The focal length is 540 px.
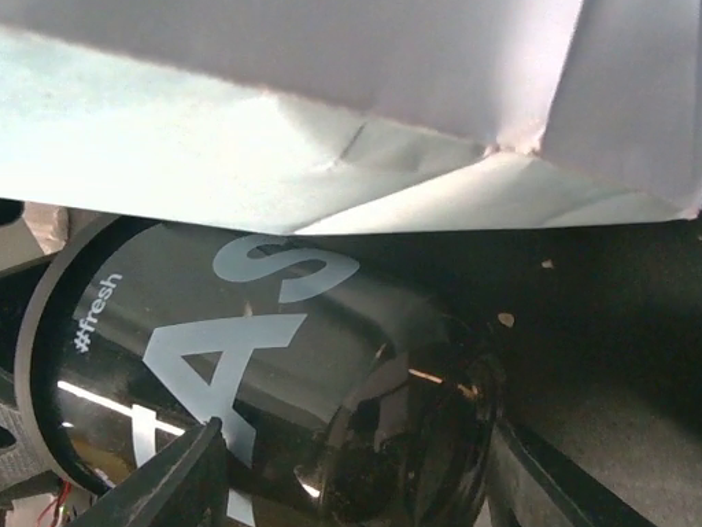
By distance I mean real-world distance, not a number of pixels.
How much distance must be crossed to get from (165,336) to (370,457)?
4.8cm

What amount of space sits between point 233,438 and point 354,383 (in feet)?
0.082

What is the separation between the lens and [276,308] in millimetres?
104

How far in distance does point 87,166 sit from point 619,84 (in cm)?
6.8

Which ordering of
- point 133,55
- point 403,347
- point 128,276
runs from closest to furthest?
1. point 133,55
2. point 403,347
3. point 128,276

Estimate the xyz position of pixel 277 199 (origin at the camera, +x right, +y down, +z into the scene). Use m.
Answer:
(-0.011, -0.009, 0.080)

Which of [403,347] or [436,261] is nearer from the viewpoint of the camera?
[403,347]

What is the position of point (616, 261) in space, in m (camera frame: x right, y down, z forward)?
(0.056, 0.000, 0.113)

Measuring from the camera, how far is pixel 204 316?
0.107 m

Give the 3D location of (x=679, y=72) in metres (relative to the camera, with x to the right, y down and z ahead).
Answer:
(0.048, -0.028, 0.078)

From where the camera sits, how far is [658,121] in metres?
0.077

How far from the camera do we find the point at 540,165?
63 mm

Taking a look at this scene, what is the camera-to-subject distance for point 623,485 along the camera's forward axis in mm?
110

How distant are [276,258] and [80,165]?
0.053 m

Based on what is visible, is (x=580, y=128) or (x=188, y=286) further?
(x=188, y=286)

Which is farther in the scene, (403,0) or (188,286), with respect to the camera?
(188,286)

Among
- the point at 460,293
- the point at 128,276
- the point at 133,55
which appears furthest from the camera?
the point at 460,293

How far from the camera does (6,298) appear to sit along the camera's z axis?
0.197 metres

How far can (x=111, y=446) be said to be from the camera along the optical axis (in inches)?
4.45

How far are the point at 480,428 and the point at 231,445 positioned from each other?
0.159ft

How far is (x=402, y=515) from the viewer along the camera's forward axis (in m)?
0.095

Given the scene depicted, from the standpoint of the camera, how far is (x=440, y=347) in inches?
3.98
